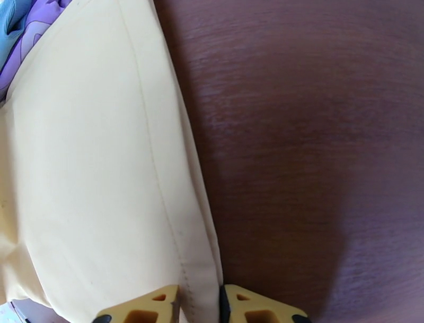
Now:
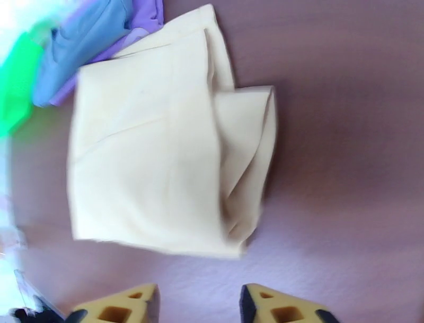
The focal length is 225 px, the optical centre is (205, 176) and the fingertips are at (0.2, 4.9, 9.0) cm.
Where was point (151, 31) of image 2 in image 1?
[50, 20]
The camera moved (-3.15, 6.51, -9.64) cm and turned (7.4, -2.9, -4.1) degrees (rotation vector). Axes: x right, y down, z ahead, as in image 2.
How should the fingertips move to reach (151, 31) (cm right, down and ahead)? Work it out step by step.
Match in image 1: (50, 20)
Lens distortion: too large to triangulate
Depth: about 21.0 cm
Right of the camera: about -6.2 cm
Down from the camera: about -16.8 cm
Offset = (right, down, depth) - fingertips = (-6.2, -16.8, 21.0) - (0.2, 4.9, 9.0) = (-6.4, -21.7, 12.0) cm
Between the fingers? no
